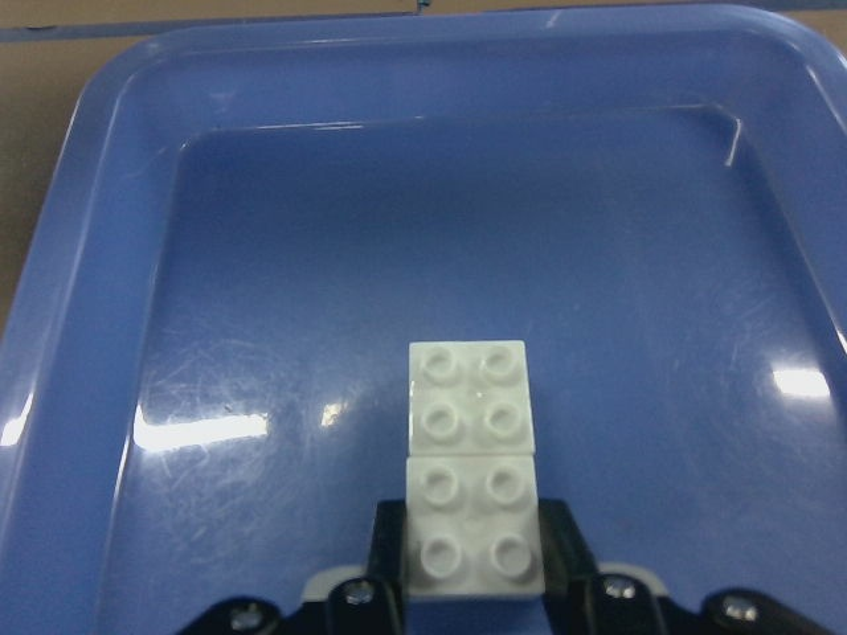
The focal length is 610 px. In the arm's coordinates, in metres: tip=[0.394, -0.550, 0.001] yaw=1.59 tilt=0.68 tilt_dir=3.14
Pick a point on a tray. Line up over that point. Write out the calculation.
Tray: at (289, 201)
Where the gripper would land: (472, 540)
Offset right in the image ~ -0.060 m
Offset up in the image ~ 0.115 m
Image right, in the arm's axes = (cos(yaw), sin(yaw)) = (cos(1.59), sin(1.59)) = (-0.019, 1.000)
Image up, in the arm's axes = (-sin(yaw), cos(yaw)) = (-1.000, -0.019)
Move = offset right * image right + offset up * image up = -0.060 * (-0.019, 1.000) + 0.115 * (-1.000, -0.019) = (-0.114, -0.062) m
Target = tip + move = (0.394, -0.550) + (-0.114, -0.062) = (0.280, -0.612) m
Length of the move = sqrt((-0.114)**2 + (-0.062)**2) = 0.130 m
Already lined up (within 0.02 m)? 0.130 >= 0.02, so no
